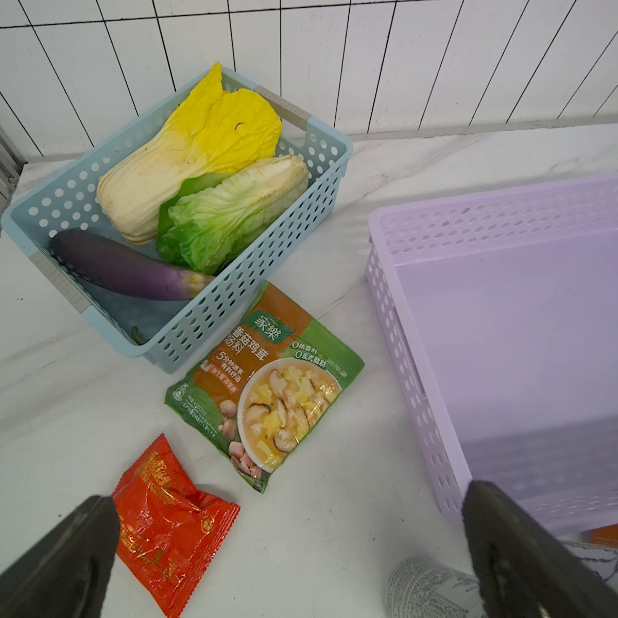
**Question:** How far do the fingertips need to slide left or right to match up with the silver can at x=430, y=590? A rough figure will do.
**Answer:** right by 9cm

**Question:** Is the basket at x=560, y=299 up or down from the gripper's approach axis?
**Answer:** down

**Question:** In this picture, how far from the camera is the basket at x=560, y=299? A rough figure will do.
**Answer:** around 36cm

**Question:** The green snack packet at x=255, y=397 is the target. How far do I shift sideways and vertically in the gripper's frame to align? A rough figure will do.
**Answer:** left by 1cm / down by 12cm

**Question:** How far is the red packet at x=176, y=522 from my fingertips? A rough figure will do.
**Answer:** around 22cm

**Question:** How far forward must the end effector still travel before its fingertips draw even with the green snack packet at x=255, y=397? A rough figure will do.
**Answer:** around 19cm

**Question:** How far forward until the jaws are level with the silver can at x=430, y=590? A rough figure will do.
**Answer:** around 5cm

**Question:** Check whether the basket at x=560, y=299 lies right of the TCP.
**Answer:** yes

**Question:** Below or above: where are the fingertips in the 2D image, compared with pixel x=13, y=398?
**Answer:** below

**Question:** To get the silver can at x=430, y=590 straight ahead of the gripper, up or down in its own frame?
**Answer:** down

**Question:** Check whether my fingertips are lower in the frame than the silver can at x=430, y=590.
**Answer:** no

